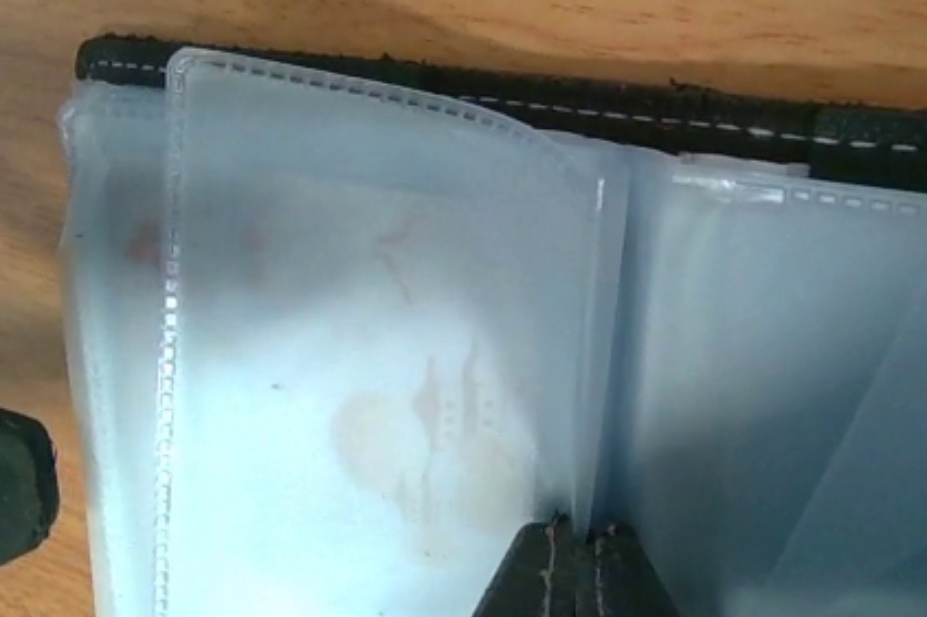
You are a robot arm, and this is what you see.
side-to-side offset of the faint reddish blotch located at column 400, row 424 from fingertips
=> left 1.9 centimetres
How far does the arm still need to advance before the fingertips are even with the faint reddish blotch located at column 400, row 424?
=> 0.8 centimetres
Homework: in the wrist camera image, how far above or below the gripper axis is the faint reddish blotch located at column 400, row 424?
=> up 1.4 centimetres
